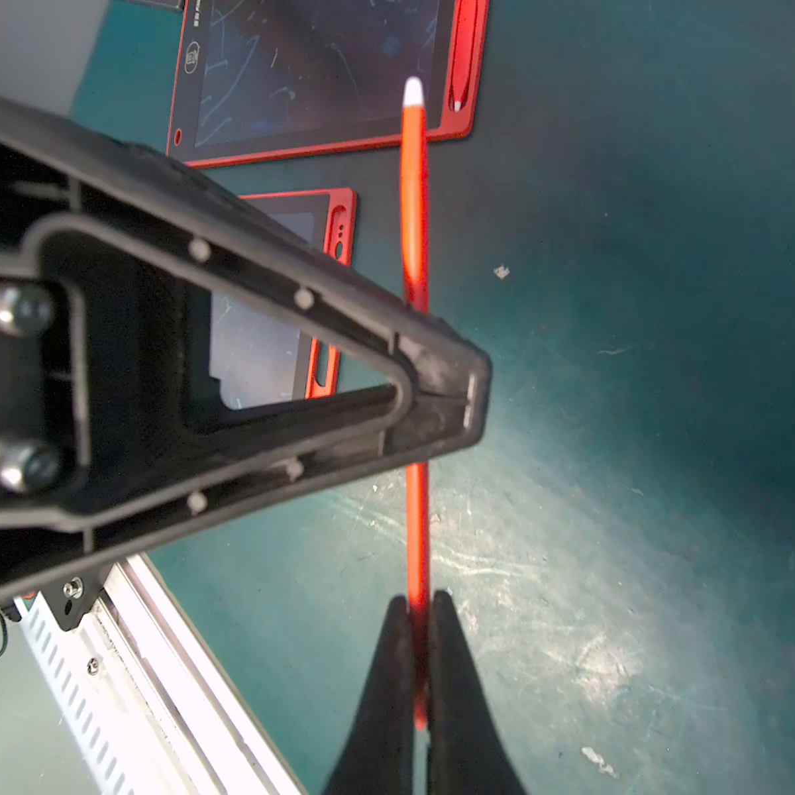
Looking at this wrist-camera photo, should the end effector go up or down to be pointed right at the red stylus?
Up
